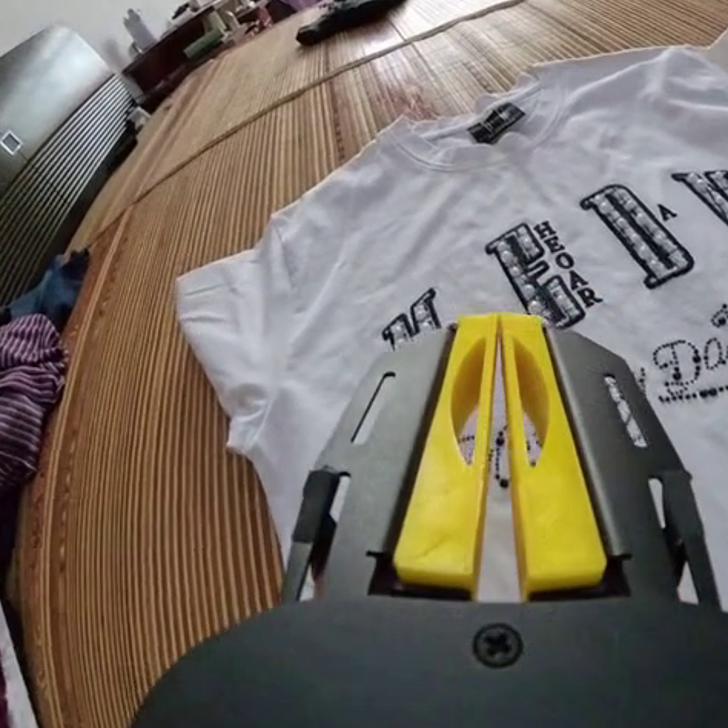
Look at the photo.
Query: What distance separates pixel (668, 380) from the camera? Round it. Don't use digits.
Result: Twenty-two centimetres
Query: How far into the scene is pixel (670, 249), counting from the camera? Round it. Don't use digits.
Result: Twenty-six centimetres
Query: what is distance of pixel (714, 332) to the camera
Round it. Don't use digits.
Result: Twenty-two centimetres
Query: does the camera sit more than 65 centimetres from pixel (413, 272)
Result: Nope
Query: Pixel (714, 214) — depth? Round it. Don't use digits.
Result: Twenty-five centimetres
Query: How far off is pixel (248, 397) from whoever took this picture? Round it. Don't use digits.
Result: Thirty-eight centimetres
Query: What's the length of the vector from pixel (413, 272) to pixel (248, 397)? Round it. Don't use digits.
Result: Eighteen centimetres
